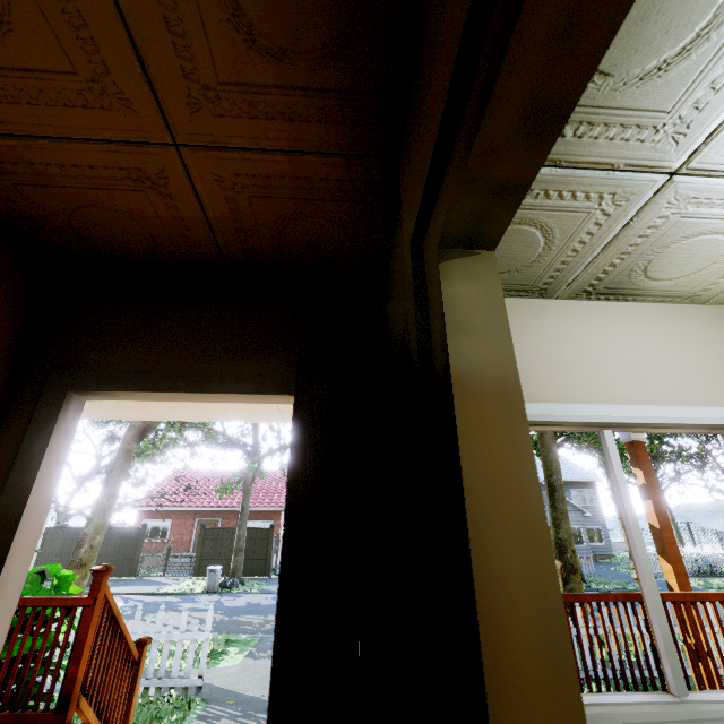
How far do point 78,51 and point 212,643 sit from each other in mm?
10903

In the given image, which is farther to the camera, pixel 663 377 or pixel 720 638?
pixel 720 638

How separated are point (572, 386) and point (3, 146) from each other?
2834 millimetres

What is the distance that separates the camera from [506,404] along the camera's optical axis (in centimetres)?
75

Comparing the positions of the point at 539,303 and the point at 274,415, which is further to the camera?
the point at 274,415

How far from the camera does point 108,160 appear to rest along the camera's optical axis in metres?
1.44

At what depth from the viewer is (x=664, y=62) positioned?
1141 mm

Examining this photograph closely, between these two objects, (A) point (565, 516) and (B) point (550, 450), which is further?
(B) point (550, 450)

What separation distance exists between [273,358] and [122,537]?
23.8 m

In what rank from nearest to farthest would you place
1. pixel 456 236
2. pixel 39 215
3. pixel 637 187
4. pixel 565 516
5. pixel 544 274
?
1. pixel 456 236
2. pixel 637 187
3. pixel 39 215
4. pixel 544 274
5. pixel 565 516

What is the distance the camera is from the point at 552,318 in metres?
2.25

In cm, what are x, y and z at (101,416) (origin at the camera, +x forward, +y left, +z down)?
(473, 341, 72)

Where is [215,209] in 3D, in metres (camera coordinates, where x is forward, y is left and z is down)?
(1.67, 0.68, -0.70)

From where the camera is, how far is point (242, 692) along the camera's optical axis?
18.9 ft

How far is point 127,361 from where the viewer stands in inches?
77.1

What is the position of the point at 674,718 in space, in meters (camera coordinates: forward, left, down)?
(1.46, -1.26, 1.43)

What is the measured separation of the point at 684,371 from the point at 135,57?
9.80ft

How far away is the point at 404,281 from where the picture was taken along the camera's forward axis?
1465 millimetres

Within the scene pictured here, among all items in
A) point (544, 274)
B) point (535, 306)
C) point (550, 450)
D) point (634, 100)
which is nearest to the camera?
point (634, 100)

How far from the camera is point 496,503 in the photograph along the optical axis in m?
0.67

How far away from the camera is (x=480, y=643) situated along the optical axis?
0.58 meters

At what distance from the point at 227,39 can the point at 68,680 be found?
4400 mm

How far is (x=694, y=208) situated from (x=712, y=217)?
0.46ft
